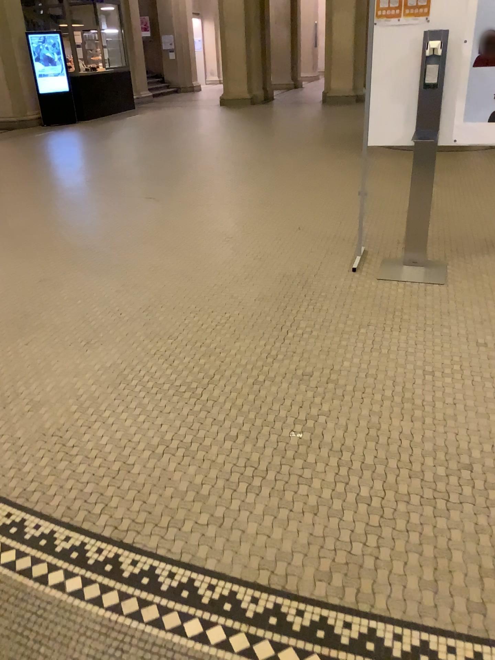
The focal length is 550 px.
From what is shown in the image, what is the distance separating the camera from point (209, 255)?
3896mm

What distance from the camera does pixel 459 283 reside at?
3.25 meters

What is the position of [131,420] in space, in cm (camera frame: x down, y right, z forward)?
(39, -46, 219)

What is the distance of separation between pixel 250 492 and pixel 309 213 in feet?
10.5

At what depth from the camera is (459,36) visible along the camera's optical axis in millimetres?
3027

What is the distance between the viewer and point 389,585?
4.81ft

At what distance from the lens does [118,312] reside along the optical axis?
3127mm

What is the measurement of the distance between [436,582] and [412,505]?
28 cm

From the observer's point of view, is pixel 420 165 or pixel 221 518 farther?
pixel 420 165

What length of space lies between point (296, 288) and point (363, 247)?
80 cm

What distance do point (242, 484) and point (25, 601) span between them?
0.71 meters

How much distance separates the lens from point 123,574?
1540 millimetres

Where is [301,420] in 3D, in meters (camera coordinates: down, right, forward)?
(0.38, 0.22, 2.14)

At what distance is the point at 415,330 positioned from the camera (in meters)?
2.77

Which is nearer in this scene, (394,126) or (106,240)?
(394,126)

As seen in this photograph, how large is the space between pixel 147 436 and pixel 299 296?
143 cm

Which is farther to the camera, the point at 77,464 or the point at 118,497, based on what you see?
the point at 77,464

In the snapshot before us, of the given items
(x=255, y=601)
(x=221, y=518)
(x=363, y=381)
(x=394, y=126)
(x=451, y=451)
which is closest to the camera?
(x=255, y=601)

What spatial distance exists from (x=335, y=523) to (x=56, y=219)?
4072 mm

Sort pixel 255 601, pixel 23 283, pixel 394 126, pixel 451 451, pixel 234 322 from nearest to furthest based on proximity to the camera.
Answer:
pixel 255 601 < pixel 451 451 < pixel 234 322 < pixel 394 126 < pixel 23 283

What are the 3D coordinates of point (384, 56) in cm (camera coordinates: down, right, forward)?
(-151, 78, 310)

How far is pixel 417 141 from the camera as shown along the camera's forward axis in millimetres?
3184

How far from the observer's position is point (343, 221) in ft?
14.4
